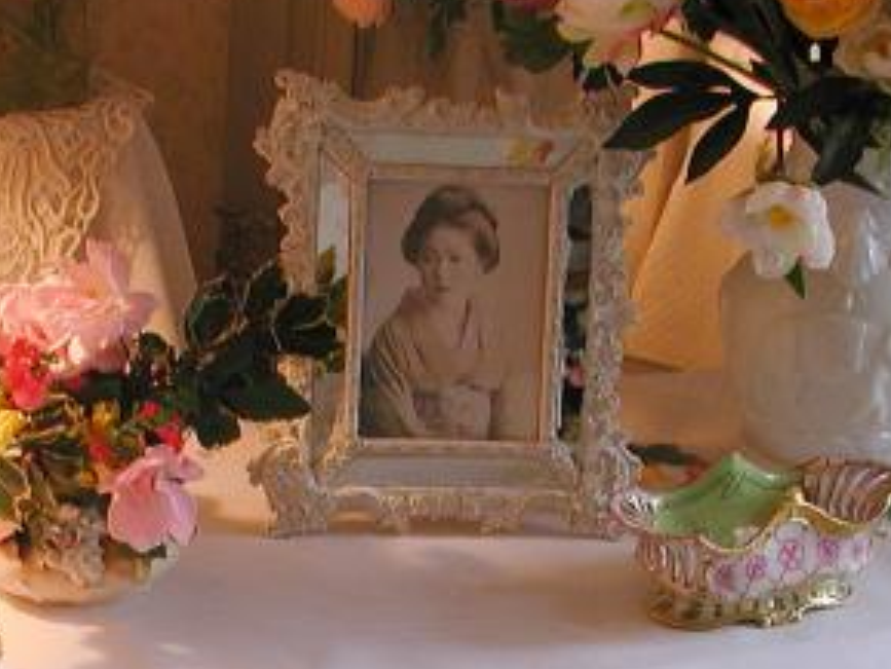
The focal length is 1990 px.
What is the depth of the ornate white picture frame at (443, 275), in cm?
124.2
